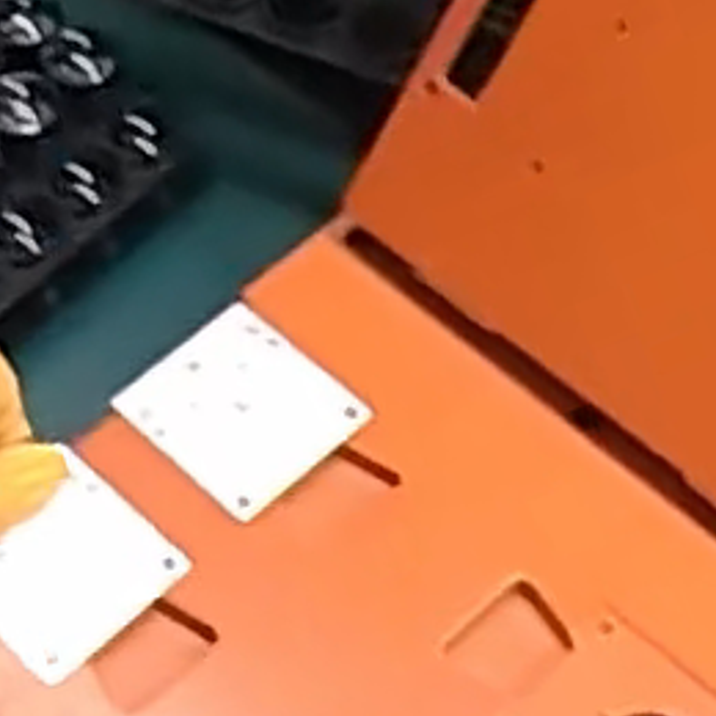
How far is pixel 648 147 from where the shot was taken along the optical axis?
0.420 meters

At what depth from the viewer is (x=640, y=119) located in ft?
1.380

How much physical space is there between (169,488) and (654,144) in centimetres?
13.6

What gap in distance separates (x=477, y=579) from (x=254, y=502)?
0.181 feet

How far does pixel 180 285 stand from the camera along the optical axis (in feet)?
1.650

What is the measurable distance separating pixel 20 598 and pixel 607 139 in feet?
0.558

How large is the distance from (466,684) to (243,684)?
0.163 feet

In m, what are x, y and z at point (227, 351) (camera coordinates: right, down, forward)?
(-0.033, -0.002, 0.449)

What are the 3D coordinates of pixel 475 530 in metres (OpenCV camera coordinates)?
(0.027, 0.041, 0.427)

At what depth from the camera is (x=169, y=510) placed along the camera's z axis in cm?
42.5

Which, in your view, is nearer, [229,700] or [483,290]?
[229,700]

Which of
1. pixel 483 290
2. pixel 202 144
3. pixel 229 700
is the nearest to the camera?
pixel 229 700

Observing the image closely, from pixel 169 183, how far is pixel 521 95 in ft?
0.385

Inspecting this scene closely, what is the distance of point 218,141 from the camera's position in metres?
0.515

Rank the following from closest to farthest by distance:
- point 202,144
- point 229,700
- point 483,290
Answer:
point 229,700
point 483,290
point 202,144

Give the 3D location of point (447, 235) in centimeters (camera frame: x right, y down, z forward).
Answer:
(2.1, -3.0, 44.9)

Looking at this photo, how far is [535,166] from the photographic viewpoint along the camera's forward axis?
434mm

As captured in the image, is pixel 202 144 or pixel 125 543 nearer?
pixel 125 543

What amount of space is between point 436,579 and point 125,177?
155 millimetres

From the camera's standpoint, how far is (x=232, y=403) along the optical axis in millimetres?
442

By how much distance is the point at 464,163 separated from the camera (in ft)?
1.450

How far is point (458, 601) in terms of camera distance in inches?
16.34
